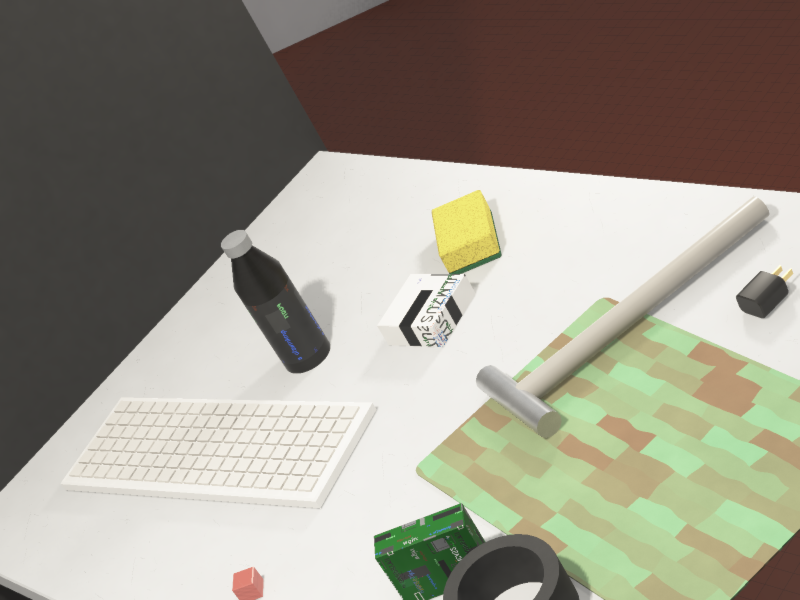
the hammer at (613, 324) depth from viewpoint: 1.49m
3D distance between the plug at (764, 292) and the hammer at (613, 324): 0.15m
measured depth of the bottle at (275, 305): 1.63m
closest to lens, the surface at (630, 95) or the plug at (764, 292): the plug at (764, 292)
